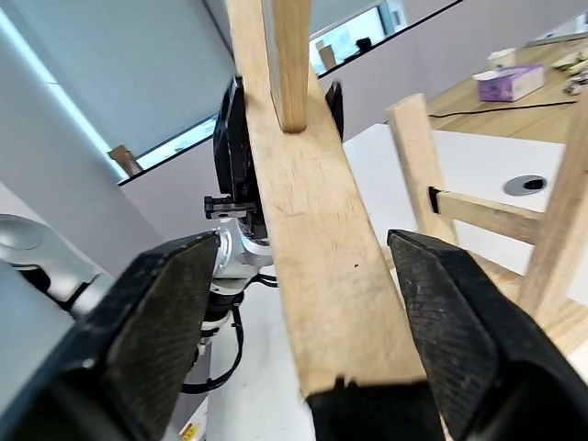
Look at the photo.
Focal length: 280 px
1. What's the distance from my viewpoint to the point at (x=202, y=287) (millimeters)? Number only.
87
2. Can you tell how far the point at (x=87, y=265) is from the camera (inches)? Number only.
13.3
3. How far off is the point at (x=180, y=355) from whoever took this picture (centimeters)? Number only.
7.3
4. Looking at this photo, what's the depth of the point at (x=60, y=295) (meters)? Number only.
0.296
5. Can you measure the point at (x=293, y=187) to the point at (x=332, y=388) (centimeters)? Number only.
7.5
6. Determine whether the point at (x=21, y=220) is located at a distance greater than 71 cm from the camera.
Nope.
